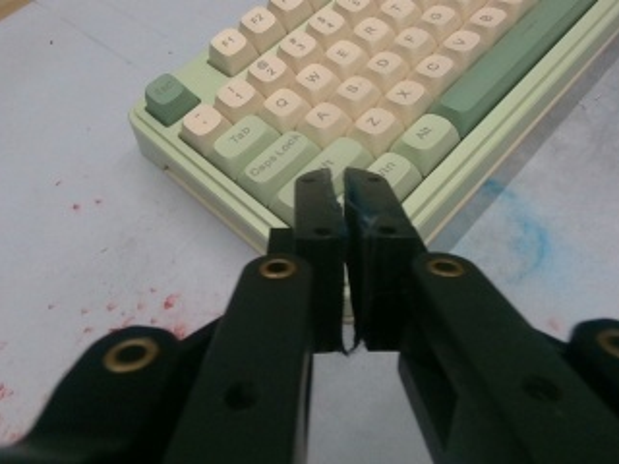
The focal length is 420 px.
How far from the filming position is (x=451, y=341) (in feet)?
0.203

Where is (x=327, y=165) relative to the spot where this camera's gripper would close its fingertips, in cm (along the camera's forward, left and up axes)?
(4.8, 0.0, 2.0)

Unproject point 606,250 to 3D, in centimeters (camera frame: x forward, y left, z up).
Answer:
(14.9, -10.7, -0.7)

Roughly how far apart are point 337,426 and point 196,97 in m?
0.149

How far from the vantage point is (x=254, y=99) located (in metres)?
0.179

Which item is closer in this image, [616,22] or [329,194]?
[329,194]

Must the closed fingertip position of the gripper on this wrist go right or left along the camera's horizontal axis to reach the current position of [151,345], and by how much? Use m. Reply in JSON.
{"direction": "left", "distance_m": 0.030}

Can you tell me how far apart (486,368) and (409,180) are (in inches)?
4.05

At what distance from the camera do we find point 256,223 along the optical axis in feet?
0.515

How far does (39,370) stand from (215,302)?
7.5 centimetres

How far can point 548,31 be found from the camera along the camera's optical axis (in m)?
0.173

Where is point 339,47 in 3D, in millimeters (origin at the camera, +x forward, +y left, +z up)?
(187, -13, 82)

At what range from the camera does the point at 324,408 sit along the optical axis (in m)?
0.140

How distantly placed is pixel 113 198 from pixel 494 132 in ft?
0.583

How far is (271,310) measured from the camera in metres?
0.068

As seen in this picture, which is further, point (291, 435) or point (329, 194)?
point (329, 194)

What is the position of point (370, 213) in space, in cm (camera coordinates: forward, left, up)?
(9.1, -1.3, 0.4)

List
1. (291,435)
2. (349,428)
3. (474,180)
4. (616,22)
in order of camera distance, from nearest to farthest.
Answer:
(291,435) < (349,428) < (474,180) < (616,22)

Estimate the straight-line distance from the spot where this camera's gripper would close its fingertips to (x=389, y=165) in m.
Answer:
0.053

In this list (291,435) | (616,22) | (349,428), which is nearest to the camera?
(291,435)

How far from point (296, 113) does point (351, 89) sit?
0.024 metres

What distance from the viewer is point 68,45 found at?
11.68 inches

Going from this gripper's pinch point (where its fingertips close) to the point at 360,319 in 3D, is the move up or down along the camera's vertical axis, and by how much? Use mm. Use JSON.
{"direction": "down", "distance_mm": 23}

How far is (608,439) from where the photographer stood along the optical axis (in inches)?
1.78

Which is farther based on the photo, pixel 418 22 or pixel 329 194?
pixel 418 22

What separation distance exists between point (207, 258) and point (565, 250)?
141 mm

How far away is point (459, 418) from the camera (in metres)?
0.060
